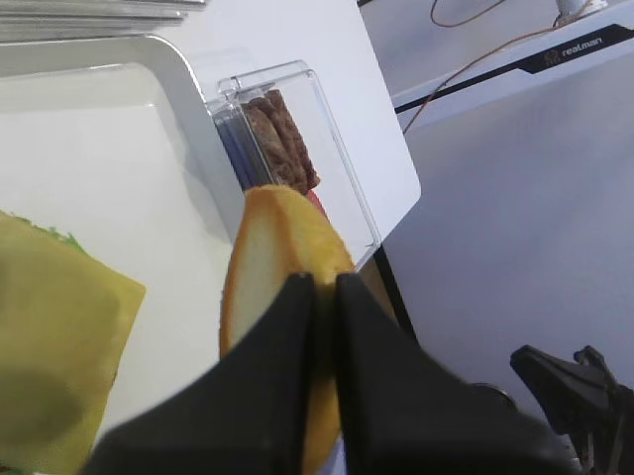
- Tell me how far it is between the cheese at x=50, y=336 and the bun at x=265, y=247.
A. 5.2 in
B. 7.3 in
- A
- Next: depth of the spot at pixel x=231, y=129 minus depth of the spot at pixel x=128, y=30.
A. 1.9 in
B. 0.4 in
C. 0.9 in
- A
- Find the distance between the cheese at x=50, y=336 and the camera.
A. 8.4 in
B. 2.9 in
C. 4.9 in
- A
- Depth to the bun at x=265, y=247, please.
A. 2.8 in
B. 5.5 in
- B
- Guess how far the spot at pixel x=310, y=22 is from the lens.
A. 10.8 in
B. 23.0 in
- B
